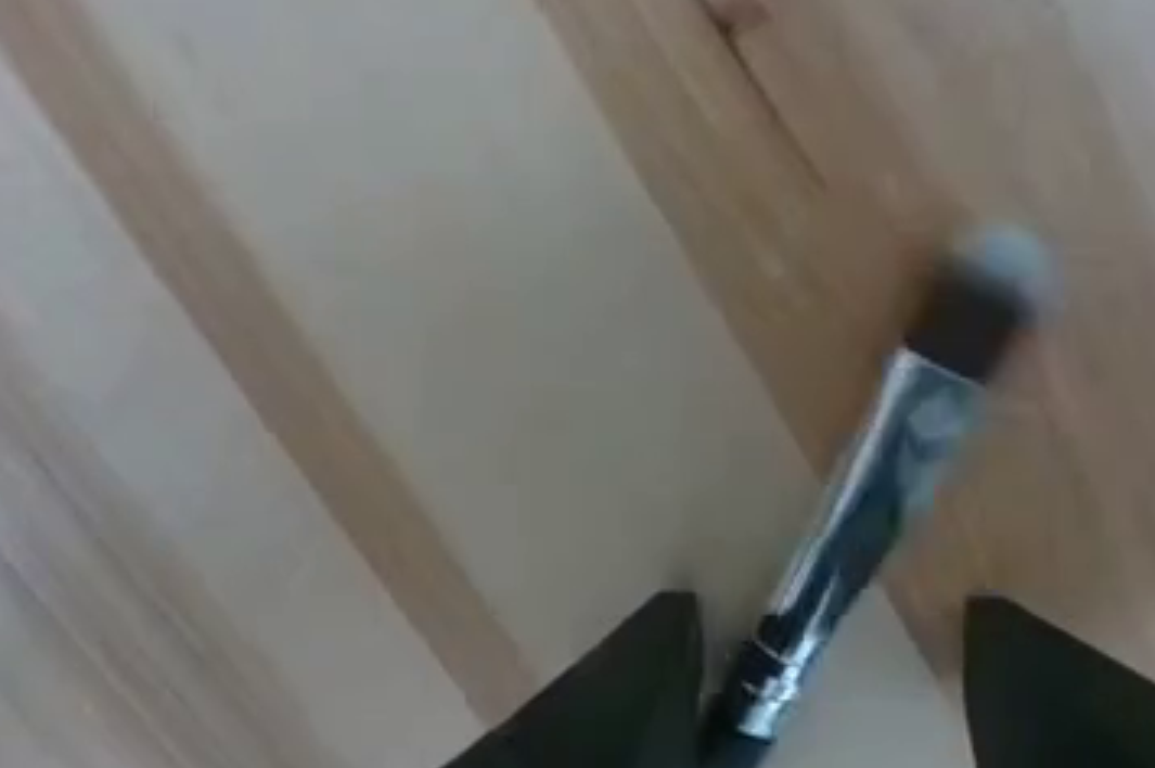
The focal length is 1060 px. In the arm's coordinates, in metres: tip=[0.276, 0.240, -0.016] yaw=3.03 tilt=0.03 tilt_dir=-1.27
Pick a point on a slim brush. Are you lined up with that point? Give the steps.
Slim brush: at (873, 496)
Where the gripper would land: (830, 631)
Offset right in the picture ≈ 0.003 m
Offset up in the picture ≈ 0.016 m
Picture right, in the arm's axes = (cos(yaw), sin(yaw)) = (cos(3.03), sin(3.03)) = (-0.994, 0.111)
Picture up, in the arm's axes = (-sin(yaw), cos(yaw)) = (-0.111, -0.994)
Move = offset right × picture right + offset up × picture up = 0.003 × (-0.994, 0.111) + 0.016 × (-0.111, -0.994) = (-0.005, -0.016) m
New position = tip + move = (0.276, 0.240) + (-0.005, -0.016) = (0.271, 0.224) m
Distance to move = √((-0.005)² + (-0.016)²) = 0.017 m
Lined up (within 0.02 m)? 0.017 < 0.02, so yes
